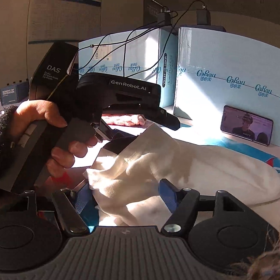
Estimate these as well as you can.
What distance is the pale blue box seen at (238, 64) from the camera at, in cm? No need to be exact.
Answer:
~34 cm
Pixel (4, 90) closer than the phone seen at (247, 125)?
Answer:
no
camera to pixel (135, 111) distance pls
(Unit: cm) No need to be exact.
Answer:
~17 cm
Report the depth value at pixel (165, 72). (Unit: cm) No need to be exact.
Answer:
~50 cm
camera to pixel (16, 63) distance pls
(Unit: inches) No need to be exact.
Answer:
~51 in
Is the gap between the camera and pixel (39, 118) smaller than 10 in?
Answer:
yes
